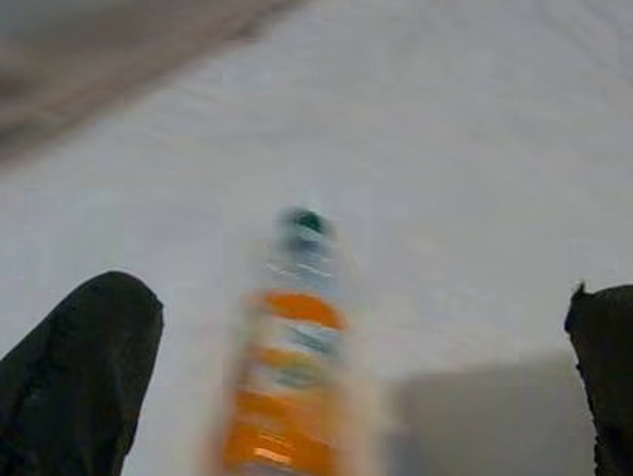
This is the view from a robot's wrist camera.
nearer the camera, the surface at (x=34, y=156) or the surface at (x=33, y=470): the surface at (x=33, y=470)
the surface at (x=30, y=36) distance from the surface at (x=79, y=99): 5.9 centimetres
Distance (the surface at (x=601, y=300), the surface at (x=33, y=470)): 8.3 centimetres
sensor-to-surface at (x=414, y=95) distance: 58.7 centimetres
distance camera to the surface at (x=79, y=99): 52.8 centimetres
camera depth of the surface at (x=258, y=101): 55.7 centimetres
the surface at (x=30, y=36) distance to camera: 49.3 centimetres
